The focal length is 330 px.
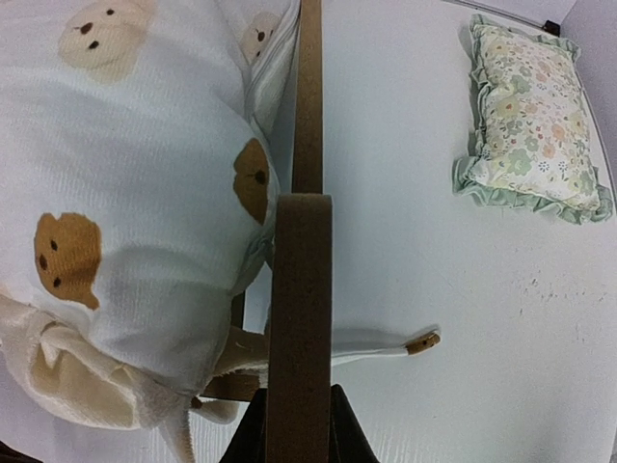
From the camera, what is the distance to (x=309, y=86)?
0.14 meters

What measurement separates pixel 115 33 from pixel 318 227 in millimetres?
94

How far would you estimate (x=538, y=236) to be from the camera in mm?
277

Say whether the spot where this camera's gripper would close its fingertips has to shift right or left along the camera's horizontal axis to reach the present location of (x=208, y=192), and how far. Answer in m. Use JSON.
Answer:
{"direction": "left", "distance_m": 0.028}

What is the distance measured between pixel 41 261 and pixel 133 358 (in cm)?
4.5

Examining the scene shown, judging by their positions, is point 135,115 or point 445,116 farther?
point 445,116

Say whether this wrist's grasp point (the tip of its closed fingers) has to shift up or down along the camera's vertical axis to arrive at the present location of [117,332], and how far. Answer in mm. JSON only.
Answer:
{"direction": "up", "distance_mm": 22}

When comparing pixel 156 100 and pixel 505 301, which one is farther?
pixel 505 301

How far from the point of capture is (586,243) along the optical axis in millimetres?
273

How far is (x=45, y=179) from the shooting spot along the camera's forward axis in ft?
0.26

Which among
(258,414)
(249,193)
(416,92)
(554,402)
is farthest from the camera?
(416,92)

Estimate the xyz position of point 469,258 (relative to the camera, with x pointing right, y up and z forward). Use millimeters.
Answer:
(151, -23, 274)

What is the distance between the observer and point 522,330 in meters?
0.25

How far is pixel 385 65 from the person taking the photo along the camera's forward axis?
338 millimetres

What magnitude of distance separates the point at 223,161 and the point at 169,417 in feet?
0.27

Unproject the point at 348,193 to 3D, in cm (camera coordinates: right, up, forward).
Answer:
(4.2, 3.5, 29.3)

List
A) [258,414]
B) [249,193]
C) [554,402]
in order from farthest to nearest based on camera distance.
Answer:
[554,402], [249,193], [258,414]

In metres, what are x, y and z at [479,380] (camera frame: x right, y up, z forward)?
(0.156, -0.130, 0.242)

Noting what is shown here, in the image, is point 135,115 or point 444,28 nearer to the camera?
point 135,115

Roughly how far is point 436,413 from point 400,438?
0.04 metres

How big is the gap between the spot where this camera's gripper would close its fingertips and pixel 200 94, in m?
0.10

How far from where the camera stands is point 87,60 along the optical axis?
83mm

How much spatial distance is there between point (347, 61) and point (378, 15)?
0.11 m

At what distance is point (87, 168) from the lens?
0.08 meters

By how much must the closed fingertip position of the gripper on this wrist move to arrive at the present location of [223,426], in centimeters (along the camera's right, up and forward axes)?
(-6.4, -10.8, 14.3)

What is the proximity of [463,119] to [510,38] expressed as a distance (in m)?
0.13

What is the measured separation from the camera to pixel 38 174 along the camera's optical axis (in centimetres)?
7.9
